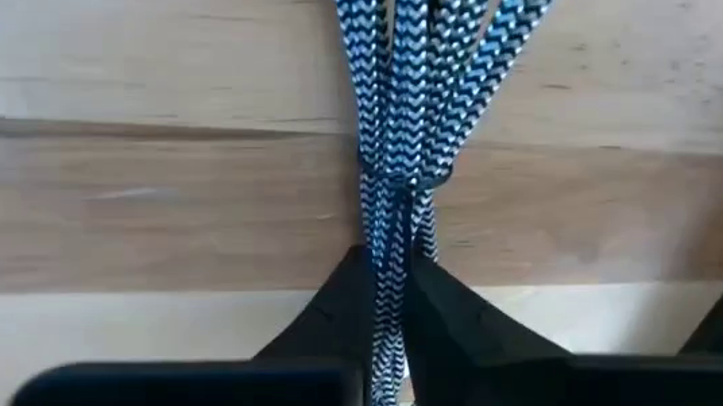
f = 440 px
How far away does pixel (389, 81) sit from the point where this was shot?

0.081 m

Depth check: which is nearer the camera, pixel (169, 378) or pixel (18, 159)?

Pixel (169, 378)

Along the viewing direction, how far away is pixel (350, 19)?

0.074 m

